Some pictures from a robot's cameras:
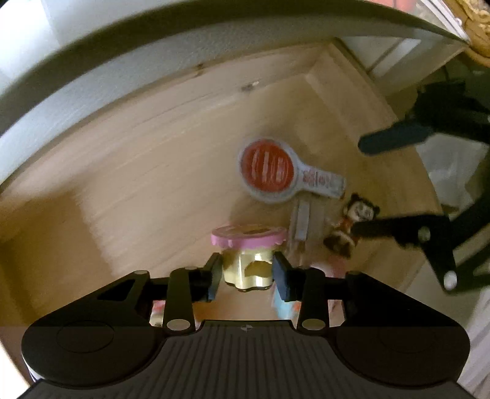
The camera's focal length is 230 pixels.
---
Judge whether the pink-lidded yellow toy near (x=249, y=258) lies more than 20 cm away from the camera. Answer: No
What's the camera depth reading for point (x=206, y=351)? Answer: The depth is 4.6 cm.
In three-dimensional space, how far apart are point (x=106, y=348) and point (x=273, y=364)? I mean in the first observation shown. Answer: I get 4.2 cm.
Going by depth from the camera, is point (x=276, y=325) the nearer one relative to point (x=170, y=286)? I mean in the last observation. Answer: Yes
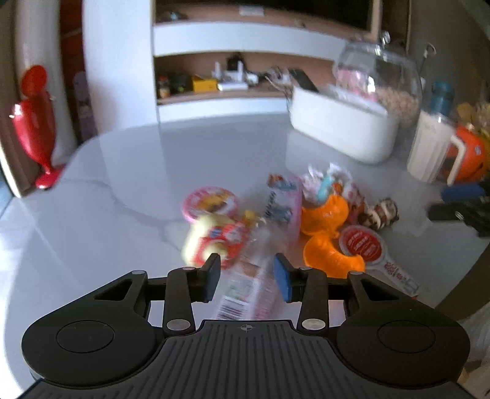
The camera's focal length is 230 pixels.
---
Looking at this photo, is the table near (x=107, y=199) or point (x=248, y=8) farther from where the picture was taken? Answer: Point (x=248, y=8) is the farther one.
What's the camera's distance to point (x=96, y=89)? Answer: I'd estimate 127.6 cm.
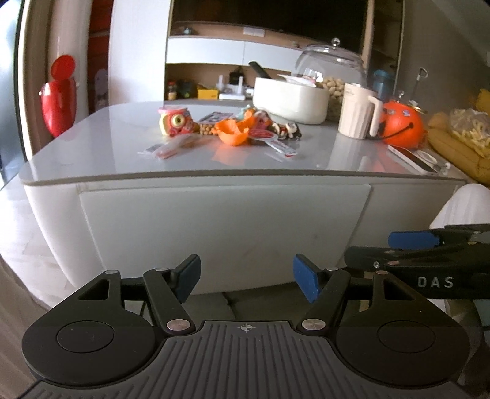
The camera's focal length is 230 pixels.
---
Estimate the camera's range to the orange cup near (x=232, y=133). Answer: It's about 37.5 cm away.
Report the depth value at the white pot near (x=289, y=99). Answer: 55.6 cm or so.
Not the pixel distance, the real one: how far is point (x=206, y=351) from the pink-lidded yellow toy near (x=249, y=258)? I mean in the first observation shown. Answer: About 8.5 cm.
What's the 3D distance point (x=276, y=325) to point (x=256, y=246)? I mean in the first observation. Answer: Estimated: 7.4 cm.
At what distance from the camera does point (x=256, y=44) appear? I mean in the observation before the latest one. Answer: 134.6 cm, roughly.
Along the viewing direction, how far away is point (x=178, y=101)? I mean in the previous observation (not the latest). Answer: 145.8 cm or so.
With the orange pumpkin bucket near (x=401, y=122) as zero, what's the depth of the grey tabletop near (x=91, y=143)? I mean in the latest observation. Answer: My estimate is -13.0 cm.
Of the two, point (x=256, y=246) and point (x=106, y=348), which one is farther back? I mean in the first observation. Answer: The farther one is point (x=256, y=246).
